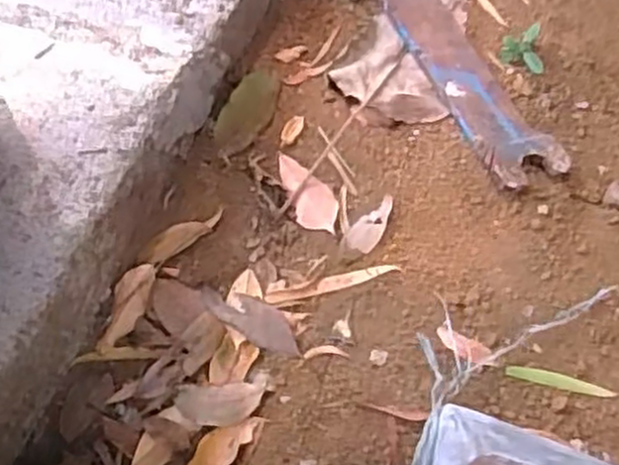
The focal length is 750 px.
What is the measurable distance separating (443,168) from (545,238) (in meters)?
0.103

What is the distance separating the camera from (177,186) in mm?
646

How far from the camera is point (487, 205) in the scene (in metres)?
0.658

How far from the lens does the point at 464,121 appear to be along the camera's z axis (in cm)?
67.6

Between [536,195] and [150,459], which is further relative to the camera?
[536,195]

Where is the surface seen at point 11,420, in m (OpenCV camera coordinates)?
(-0.211, 0.133, 0.511)

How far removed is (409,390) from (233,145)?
0.258 m

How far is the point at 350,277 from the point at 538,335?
0.510ft

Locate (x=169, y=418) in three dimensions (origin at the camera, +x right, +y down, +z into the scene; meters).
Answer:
(-0.110, 0.146, 0.576)

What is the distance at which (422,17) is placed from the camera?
720 mm

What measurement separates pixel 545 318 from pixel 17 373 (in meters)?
0.406

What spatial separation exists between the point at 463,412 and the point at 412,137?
26.0 cm

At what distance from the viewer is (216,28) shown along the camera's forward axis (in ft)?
2.065

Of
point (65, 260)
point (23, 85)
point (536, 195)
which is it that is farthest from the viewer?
point (536, 195)

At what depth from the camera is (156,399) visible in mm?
581

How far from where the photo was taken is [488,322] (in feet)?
2.021

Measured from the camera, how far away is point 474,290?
625 millimetres

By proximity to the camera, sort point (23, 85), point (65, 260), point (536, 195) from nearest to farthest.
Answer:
point (65, 260) → point (23, 85) → point (536, 195)

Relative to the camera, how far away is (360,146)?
0.683 m

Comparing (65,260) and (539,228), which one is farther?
(539,228)

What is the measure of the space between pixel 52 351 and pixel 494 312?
34.9cm

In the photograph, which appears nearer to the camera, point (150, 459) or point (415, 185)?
point (150, 459)

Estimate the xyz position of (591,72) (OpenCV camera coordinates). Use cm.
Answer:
(25.5, -14.5, 71.0)
